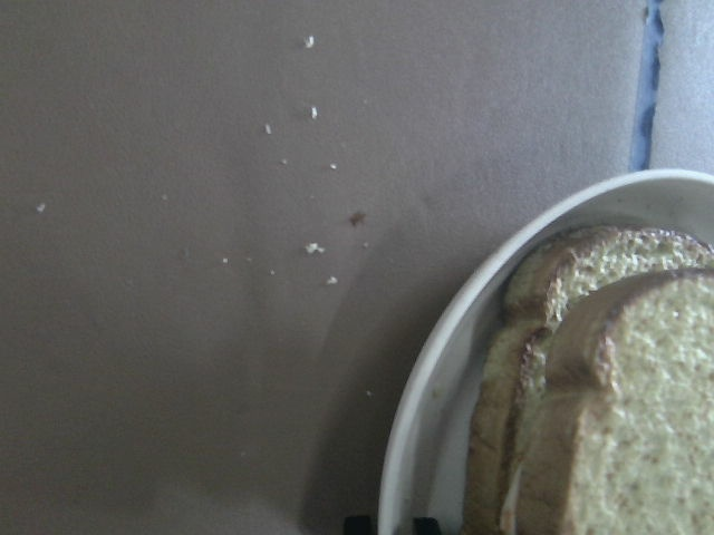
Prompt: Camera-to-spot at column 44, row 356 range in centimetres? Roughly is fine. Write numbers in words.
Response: Thirteen centimetres.

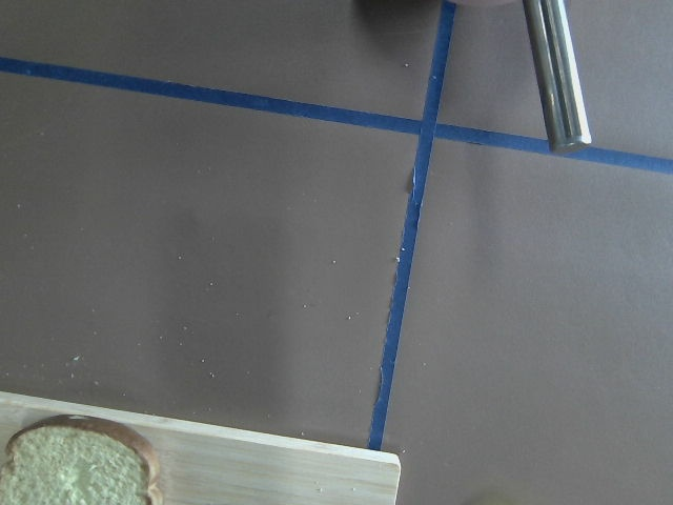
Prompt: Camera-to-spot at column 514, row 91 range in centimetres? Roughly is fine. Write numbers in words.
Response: Thirty-five centimetres.

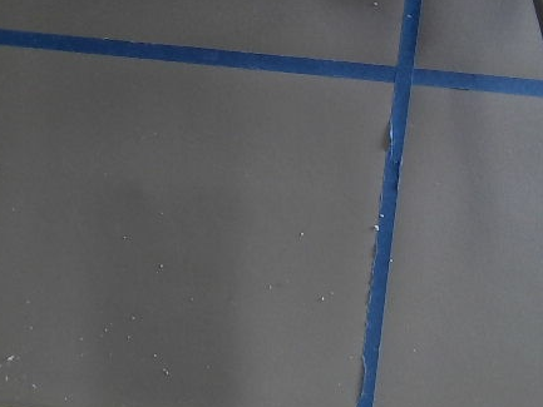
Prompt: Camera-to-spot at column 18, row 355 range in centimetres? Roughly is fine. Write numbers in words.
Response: Thirty-seven centimetres.

